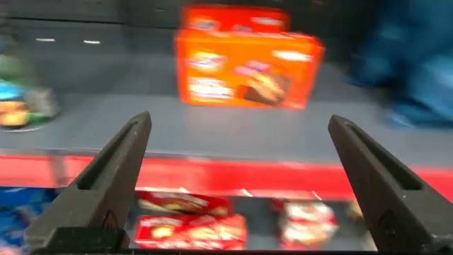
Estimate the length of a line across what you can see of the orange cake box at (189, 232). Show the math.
Actual size ≈ 23.0 cm
Opposite edges: (136, 232), (246, 232)
Size in the image = 246 - 136 = 110 px
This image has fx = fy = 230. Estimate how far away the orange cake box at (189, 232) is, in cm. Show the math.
Depth = focal length × actual size / size in the image = 230 × 23.0 / 110 = 48.1 cm
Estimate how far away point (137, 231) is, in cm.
48.5
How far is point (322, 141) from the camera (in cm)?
30.7
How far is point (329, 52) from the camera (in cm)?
48.6
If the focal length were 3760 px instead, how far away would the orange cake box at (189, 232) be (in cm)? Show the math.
Depth = focal length × actual size / size in the image = 3760 × 23.0 / 110 = 786.2 cm
